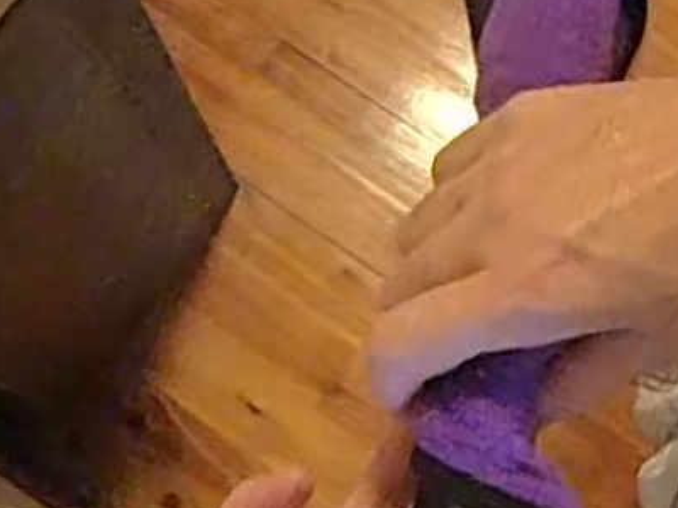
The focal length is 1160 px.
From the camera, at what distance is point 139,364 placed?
54.83 inches

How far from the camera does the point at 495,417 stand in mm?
338

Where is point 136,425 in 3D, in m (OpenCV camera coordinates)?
(-0.230, 0.198, 1.357)

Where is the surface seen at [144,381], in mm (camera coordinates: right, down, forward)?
(-221, 148, 1365)

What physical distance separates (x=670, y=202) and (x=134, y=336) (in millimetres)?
1081

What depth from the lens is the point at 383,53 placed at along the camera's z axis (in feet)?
4.89

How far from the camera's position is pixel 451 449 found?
13.15 inches

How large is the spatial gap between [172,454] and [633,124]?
1.09 metres

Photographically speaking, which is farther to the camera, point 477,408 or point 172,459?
point 172,459

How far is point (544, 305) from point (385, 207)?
1130mm

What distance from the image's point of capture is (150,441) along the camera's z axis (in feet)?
4.45

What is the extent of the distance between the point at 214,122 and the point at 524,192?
3.707 ft

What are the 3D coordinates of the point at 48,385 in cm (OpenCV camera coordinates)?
(-32.6, 15.0, 135.1)

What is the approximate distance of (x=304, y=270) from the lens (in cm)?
142.5

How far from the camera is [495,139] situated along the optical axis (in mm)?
357

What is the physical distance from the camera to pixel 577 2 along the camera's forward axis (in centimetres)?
41.8

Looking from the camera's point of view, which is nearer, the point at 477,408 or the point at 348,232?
the point at 477,408

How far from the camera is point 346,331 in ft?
4.65

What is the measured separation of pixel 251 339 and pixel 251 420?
0.10m

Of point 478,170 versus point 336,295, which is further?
point 336,295

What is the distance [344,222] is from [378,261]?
0.06m
